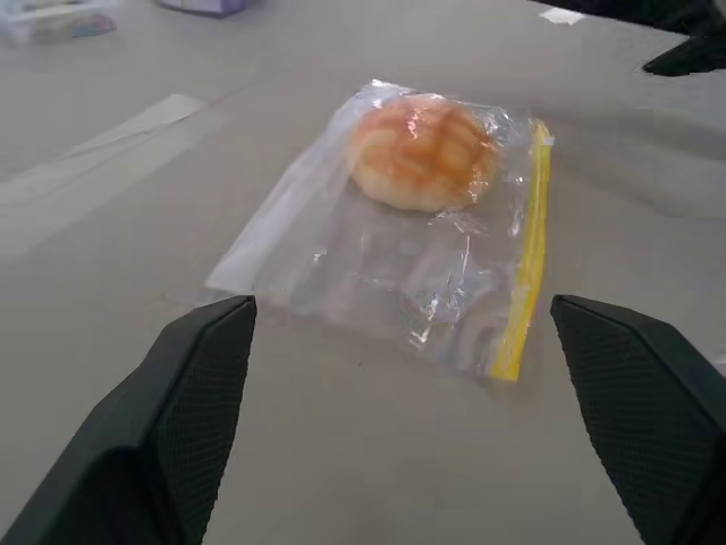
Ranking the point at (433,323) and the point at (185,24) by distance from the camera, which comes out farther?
The point at (185,24) sits farther back.
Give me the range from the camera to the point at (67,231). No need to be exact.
About 218 mm from the camera.
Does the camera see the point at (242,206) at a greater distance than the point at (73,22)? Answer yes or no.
no
